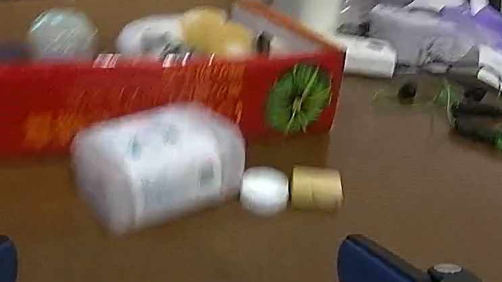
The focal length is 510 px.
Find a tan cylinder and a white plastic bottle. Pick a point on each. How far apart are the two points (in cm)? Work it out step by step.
Tan cylinder: at (317, 188), depth ~ 30.3 cm
White plastic bottle: at (158, 173), depth ~ 26.4 cm
Difference across the image ~ 9.7 cm
Depth difference = 30.3 - 26.4 = 3.9 cm
Distance = sqrt(difference across the image**2 + depth difference**2) = sqrt(9.7**2 + 3.9**2) = 10.5 cm
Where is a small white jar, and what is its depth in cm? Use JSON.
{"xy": [263, 191], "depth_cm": 29.9}
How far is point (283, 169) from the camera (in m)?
0.34
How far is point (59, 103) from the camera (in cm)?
32.2
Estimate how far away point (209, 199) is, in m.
0.29
